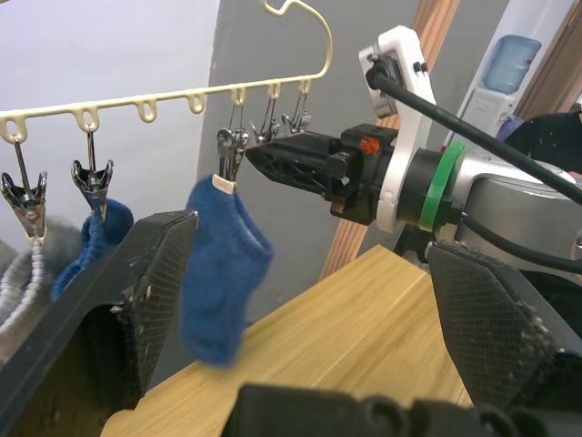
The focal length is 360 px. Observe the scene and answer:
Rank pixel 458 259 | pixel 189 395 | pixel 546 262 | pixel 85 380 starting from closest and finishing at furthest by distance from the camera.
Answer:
1. pixel 85 380
2. pixel 458 259
3. pixel 546 262
4. pixel 189 395

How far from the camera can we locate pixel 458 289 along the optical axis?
88 millimetres

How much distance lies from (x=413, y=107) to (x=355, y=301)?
369 millimetres

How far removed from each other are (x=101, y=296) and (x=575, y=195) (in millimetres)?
188

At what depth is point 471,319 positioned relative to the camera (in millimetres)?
82

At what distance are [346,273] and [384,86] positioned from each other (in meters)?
0.41

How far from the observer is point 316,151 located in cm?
23.1

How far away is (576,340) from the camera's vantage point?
0.199 feet

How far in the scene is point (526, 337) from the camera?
0.214 feet

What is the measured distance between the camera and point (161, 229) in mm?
80

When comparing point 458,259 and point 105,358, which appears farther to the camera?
point 458,259

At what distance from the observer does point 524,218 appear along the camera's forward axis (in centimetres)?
18.3

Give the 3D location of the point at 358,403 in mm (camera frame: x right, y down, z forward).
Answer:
(9, 25, 47)

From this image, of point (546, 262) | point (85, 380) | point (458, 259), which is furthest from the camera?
point (546, 262)

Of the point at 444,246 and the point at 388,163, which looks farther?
the point at 388,163

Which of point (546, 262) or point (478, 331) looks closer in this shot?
point (478, 331)

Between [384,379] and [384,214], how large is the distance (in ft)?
0.85

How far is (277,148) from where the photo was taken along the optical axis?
240mm

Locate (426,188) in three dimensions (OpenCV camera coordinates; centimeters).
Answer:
(7.9, -1.7, 20.6)

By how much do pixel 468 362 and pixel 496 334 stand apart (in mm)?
13

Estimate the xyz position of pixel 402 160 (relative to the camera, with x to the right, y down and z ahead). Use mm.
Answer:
(67, -33, 210)

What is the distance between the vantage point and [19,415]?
0.05 meters
